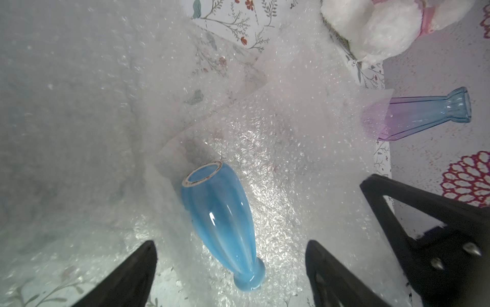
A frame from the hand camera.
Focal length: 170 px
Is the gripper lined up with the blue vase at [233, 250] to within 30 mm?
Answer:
No.
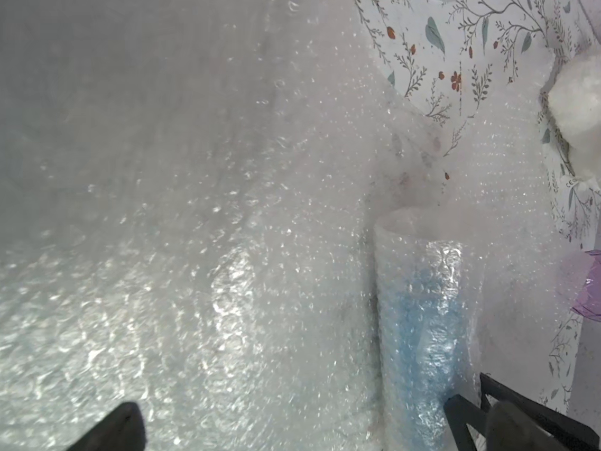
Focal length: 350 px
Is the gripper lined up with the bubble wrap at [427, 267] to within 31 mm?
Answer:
No.
